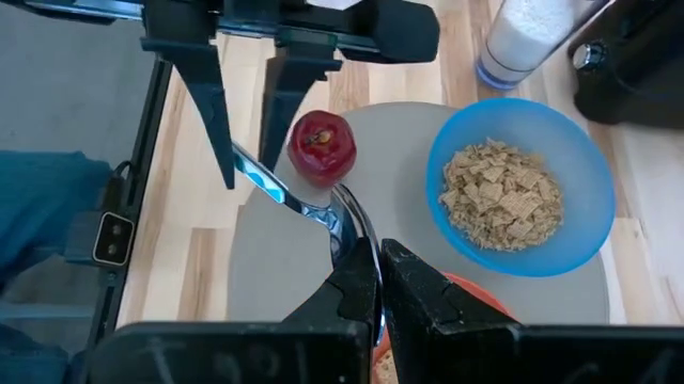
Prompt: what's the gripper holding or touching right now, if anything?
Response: shiny metal utensils, likely spoons

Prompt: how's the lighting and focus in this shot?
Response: well lit, slightly soft focus

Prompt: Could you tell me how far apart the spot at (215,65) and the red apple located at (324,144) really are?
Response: 15.3 centimetres

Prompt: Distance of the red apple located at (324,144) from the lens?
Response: 30.3 centimetres

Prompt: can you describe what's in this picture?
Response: Black robot grippers hold shiny metal utensils over a wooden table with a grey mat, a red apple, a blue bowl of cereal squares and a partly hidden orange-red bowl.

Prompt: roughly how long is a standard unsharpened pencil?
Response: A standard unsharpened pencil is about 19 cm long.

